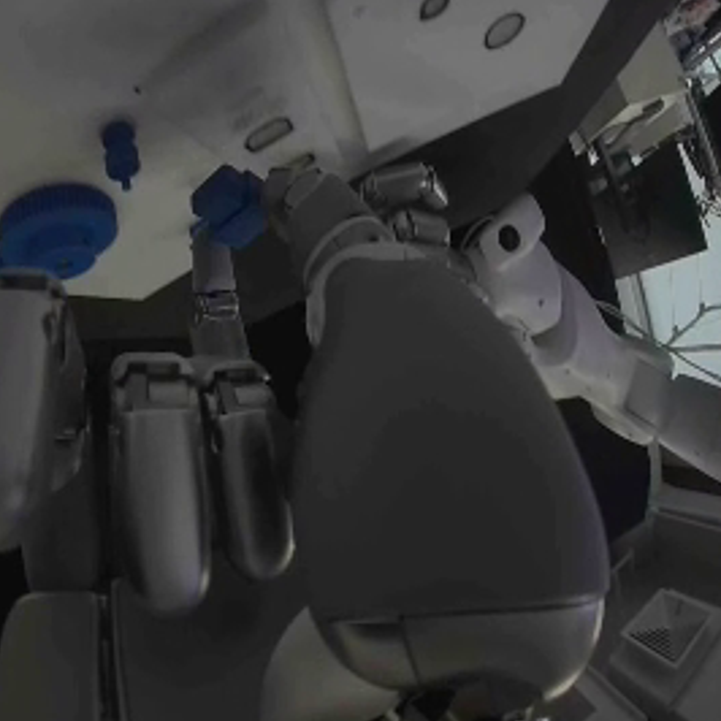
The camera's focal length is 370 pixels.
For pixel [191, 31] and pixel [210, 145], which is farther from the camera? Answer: pixel [210, 145]
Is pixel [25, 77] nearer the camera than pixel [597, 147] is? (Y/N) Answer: Y
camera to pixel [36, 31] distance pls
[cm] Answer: 5.4
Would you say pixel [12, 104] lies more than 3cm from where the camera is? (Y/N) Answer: Y
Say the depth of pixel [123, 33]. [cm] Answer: 7.4
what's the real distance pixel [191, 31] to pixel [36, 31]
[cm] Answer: 4.9
